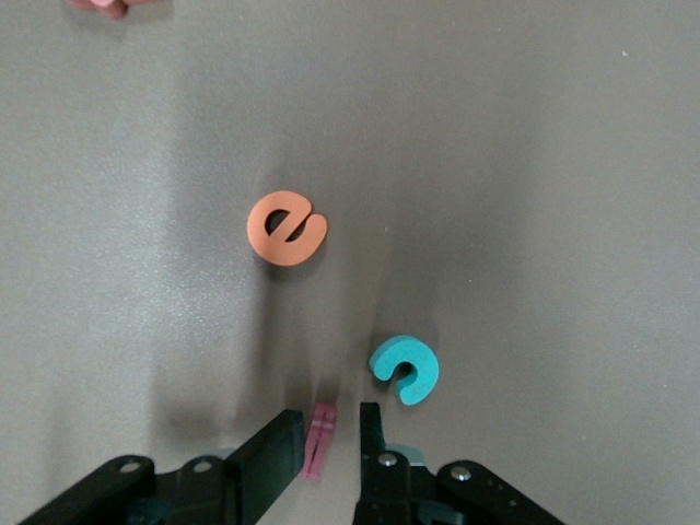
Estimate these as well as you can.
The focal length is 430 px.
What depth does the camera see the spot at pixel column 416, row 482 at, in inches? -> 4.5 in, roughly.
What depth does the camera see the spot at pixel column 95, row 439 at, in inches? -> 5.6 in, roughly.
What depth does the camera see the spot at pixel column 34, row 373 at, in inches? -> 5.5 in, roughly.
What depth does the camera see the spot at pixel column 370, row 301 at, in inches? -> 6.1 in, roughly.
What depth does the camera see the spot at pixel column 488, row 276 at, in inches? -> 6.4 in, roughly.
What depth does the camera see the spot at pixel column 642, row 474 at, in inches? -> 7.2 in, roughly.
